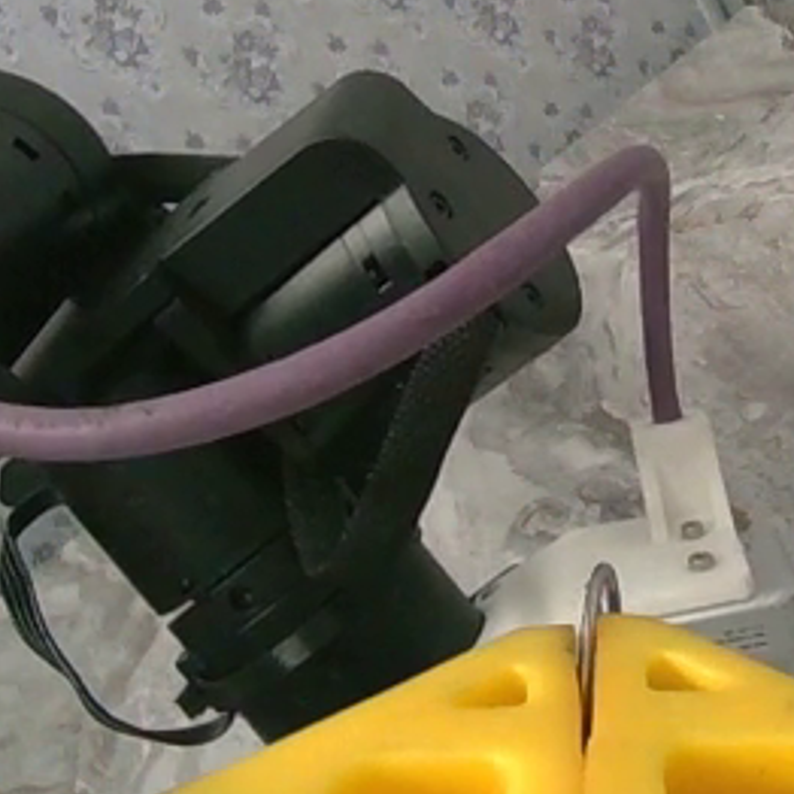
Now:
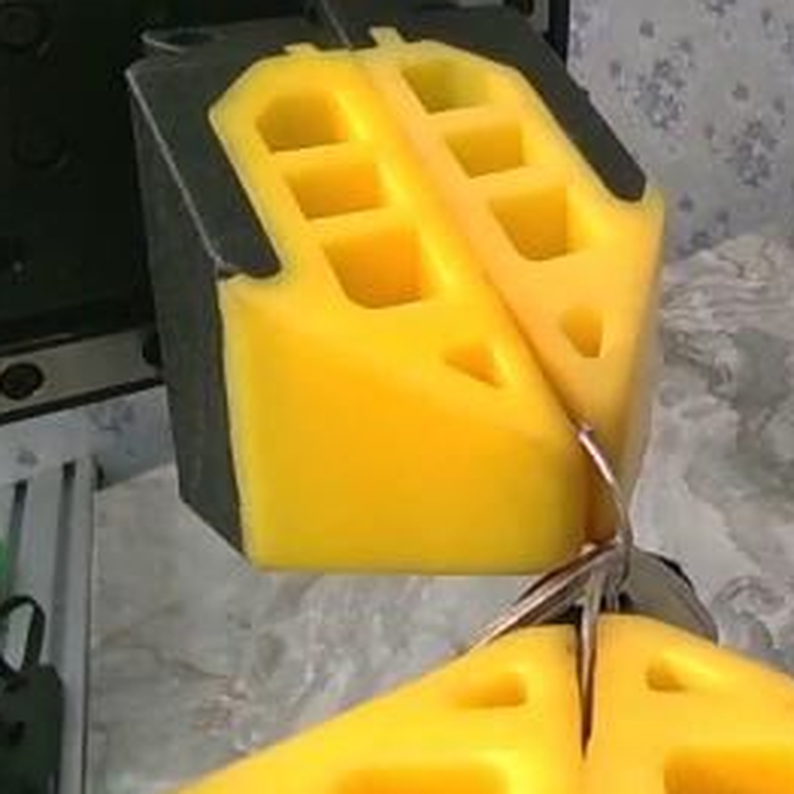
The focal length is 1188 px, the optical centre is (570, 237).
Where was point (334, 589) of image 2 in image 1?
[162, 660]
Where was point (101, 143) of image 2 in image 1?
moved
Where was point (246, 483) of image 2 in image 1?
moved
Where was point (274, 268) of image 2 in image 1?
moved
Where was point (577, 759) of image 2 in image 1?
on the gripper
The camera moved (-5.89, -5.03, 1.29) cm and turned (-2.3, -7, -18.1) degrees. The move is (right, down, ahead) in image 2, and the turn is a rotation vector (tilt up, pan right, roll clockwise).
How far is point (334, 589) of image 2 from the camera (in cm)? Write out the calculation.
In image 1: (162, 660)
Lens distortion: small
Without the rotation = (162, 660) rotated by (2.3, 7, 18.1) degrees = (223, 475)
Parallax in y = 475 - 589 = -114 px
Pixels from centre = 475 - 237 = 238 px
Depth = (focal length * move down - pixels from centre * move ahead) / parallax = (1188 * (-5.03) - 238 * 1.29) / (-114) = (-5975.64 - 307.02) / (-114) = -6282.66 / (-114) = 55.1 cm
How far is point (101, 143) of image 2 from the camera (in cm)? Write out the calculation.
In image 1: it moved, so can't triangulate
Estimated depth ≈ 15.2 cm
